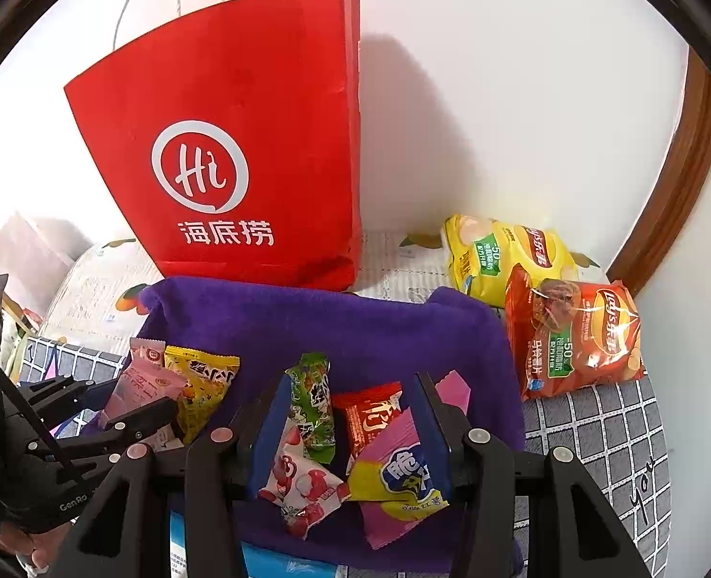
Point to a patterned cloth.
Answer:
(594, 438)

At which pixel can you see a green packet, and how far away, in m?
(314,409), 0.189 m

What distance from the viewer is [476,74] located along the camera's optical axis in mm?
219

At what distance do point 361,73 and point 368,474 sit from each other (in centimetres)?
32.8

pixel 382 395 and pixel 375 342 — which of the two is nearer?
pixel 382 395

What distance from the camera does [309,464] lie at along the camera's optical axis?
0.537 feet

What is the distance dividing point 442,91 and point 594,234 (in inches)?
12.91

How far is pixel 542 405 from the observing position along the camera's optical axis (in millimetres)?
216

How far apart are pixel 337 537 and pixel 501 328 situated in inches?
8.33

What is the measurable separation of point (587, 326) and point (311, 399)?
249 mm

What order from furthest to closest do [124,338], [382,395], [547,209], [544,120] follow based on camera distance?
[547,209], [124,338], [544,120], [382,395]

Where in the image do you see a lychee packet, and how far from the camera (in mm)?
(304, 493), 155 mm

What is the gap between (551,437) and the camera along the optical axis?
0.20 m

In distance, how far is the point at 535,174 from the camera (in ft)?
0.97

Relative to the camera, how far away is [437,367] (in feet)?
0.78

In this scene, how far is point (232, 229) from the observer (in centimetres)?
23.0

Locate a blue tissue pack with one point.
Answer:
(287,572)

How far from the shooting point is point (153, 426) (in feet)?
0.44

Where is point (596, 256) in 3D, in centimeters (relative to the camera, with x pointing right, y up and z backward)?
(41.2, 6.2, -37.9)

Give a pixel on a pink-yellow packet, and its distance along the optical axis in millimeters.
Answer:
(397, 476), 132 millimeters

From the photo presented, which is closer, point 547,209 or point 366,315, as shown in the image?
point 366,315

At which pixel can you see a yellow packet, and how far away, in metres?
(203, 385), 0.203 metres

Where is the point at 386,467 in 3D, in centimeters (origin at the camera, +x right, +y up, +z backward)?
(1.8, -9.6, -13.9)
